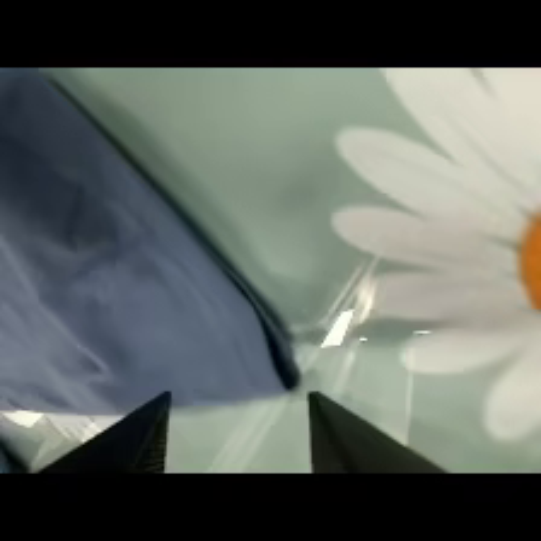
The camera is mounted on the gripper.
Seen from the camera, the spot at <220, 305> lies at a depth of 20 cm.
Of the spot at <150, 95> and the spot at <131, 199>, the camera is farther from the spot at <131, 199>.
In the real scene, the spot at <150, 95> and the spot at <220, 305> are separated by 8 cm, point to point.
